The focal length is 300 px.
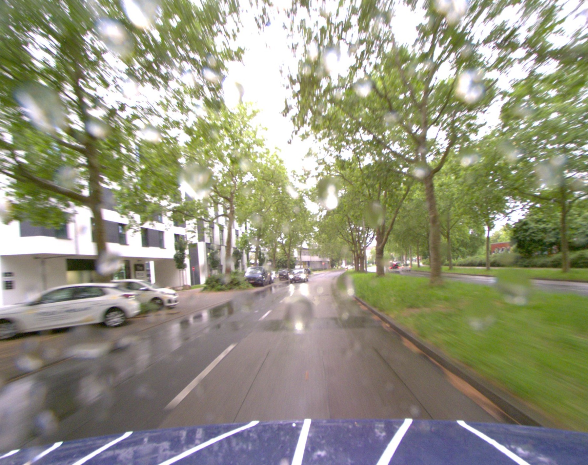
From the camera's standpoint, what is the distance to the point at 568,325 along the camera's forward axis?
19.1 ft

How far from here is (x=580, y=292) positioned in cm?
1544

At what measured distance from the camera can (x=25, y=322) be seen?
850cm

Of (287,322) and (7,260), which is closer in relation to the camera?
(287,322)

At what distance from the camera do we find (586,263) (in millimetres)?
26057

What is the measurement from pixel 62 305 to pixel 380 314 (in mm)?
10597

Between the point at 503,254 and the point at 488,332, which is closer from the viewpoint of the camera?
the point at 488,332

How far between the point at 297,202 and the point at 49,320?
1172 inches

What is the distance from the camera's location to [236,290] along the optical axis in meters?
24.7

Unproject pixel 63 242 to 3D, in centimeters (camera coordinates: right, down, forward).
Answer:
(-1749, 86, 2374)

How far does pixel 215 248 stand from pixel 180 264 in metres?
8.75

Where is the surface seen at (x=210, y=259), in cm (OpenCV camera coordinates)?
(-1172, 390, 4293)

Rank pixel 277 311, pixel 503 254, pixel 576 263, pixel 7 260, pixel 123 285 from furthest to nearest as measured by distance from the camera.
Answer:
1. pixel 503 254
2. pixel 576 263
3. pixel 7 260
4. pixel 123 285
5. pixel 277 311

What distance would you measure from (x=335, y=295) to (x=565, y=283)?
1522 cm

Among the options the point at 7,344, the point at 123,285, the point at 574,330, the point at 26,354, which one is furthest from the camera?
the point at 123,285

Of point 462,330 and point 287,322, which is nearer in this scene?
point 462,330

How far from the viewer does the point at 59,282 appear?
2616 cm

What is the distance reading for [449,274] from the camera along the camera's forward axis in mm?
38233

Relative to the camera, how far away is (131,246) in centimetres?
3111

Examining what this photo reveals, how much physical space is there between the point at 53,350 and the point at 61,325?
5.17 ft

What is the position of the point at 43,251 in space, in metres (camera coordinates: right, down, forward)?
(-17.71, 1.47, 22.15)

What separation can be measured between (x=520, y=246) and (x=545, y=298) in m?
31.8

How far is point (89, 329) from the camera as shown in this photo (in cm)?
915
